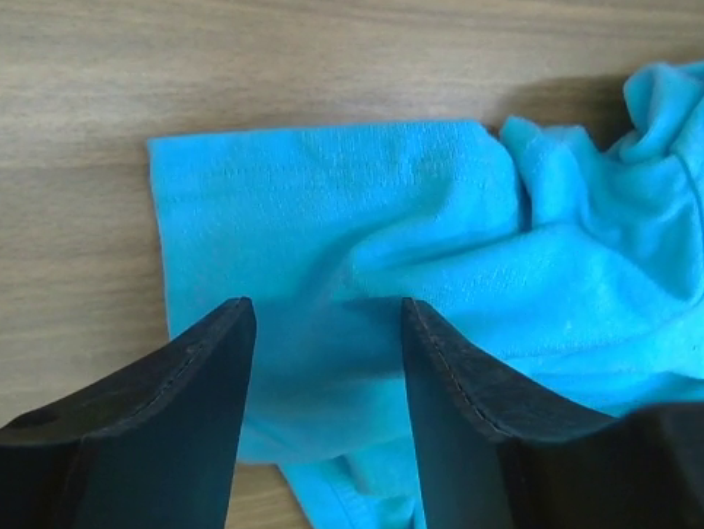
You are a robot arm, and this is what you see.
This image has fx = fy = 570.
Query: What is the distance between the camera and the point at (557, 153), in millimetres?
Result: 169
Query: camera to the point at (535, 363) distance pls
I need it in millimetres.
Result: 170
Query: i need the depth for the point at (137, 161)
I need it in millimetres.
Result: 168
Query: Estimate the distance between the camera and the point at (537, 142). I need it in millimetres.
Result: 172
